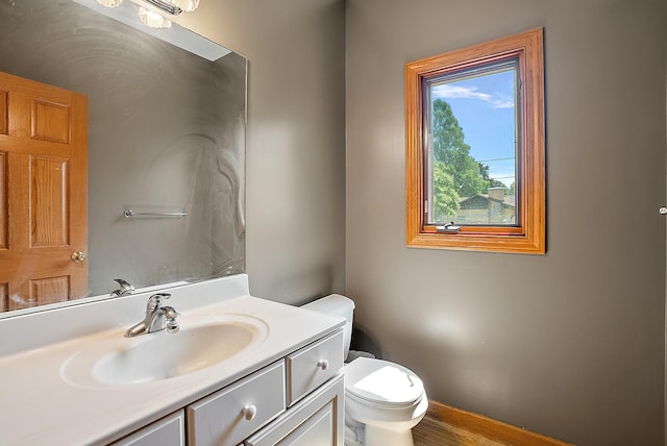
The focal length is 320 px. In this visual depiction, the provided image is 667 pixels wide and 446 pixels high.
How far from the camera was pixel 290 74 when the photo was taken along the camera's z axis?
1.66m

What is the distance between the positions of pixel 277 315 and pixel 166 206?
1.88 feet

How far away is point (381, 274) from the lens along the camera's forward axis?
1984mm

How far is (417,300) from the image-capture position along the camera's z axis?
186 centimetres

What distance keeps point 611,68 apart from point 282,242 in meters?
1.64

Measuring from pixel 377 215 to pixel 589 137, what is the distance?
107 cm

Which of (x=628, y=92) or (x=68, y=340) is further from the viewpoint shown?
(x=628, y=92)

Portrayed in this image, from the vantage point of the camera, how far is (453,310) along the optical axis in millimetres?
1750

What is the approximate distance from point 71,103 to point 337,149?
4.37ft

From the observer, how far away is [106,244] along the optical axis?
104cm

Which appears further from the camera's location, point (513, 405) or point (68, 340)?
point (513, 405)

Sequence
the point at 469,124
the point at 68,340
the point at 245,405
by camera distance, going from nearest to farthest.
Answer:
the point at 245,405 < the point at 68,340 < the point at 469,124

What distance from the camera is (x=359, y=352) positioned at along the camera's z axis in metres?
1.88

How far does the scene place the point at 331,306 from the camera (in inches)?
67.6

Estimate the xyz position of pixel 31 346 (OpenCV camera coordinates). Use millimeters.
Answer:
(-788, 323, 848)

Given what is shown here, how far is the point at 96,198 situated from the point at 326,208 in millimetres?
1161

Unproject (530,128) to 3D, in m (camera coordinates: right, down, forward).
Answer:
(0.94, -0.45, 1.54)

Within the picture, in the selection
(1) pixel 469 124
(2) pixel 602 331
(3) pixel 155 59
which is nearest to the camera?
(3) pixel 155 59

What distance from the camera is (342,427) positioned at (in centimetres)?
108

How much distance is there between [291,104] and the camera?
1.68 metres

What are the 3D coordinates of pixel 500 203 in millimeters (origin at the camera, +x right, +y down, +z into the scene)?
(865, -100, 1680)

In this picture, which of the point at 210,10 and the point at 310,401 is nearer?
the point at 310,401

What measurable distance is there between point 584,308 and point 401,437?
38.9 inches
